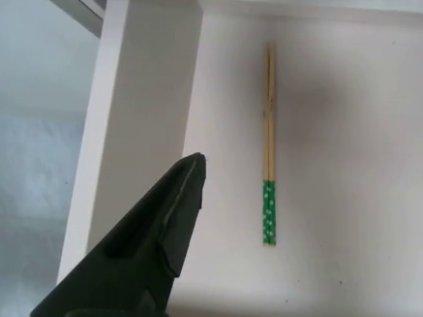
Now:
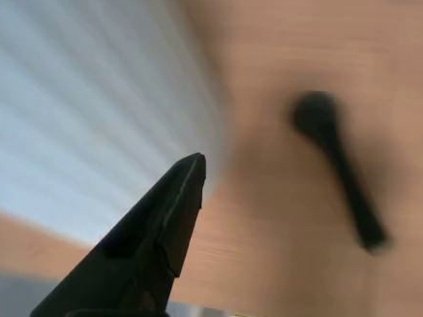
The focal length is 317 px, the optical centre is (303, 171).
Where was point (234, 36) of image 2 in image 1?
out of view
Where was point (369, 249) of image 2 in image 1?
out of view
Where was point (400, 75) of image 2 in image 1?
out of view
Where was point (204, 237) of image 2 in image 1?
out of view
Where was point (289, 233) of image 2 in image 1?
out of view
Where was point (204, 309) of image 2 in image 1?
out of view
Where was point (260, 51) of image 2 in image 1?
out of view
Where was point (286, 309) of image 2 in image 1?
out of view
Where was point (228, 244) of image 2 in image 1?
out of view
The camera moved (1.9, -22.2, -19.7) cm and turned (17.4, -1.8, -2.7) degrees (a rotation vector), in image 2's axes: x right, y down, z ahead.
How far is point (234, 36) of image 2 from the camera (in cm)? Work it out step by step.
Same point in image 1: out of view, so can't triangulate
Depth ≈ 36.1 cm
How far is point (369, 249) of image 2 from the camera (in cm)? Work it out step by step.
Same point in image 1: out of view, so can't triangulate
Depth ≈ 24.5 cm
